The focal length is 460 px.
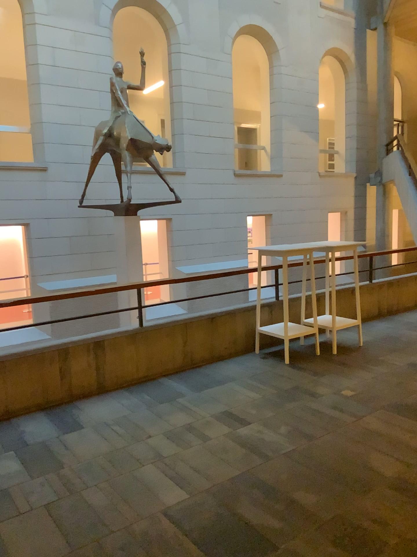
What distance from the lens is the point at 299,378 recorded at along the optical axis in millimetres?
4273

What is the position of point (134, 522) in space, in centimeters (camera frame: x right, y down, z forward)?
(-37, 127, 236)

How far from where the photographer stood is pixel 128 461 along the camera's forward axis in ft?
9.61

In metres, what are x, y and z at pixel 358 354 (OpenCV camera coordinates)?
(1.58, 0.86, 4.83)

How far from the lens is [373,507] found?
7.83 ft

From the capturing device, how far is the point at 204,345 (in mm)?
4859

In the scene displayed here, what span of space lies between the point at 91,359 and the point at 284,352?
1.91 metres

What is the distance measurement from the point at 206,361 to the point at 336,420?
70.1 inches

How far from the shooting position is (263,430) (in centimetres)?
328

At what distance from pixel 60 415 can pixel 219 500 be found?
1687mm

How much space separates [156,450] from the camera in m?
3.05

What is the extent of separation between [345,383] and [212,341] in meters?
1.45

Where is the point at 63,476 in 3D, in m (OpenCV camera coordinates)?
(-0.87, 1.23, 2.78)

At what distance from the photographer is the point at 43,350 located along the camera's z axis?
387 cm

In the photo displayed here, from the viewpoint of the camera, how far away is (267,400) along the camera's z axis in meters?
3.81

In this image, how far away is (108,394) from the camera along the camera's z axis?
4.16m

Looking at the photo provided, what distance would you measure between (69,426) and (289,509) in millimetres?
1792

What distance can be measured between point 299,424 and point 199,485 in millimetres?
1008
